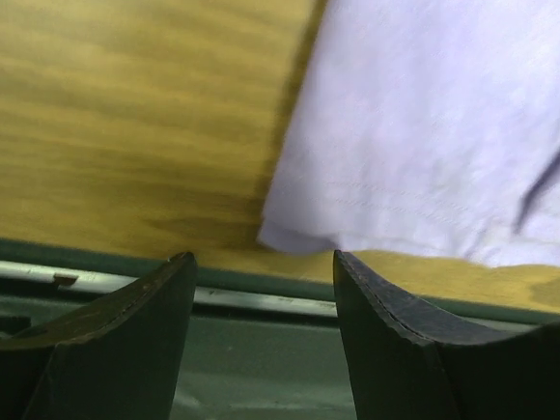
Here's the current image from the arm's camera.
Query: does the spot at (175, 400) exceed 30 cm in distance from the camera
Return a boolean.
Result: False
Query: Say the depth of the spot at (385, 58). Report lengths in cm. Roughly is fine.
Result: 12 cm
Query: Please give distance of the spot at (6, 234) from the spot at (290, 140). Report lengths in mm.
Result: 105 mm
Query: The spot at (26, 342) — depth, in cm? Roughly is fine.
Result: 6 cm
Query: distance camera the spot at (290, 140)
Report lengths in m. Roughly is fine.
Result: 0.13 m
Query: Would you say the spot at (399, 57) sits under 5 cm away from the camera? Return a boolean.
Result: False
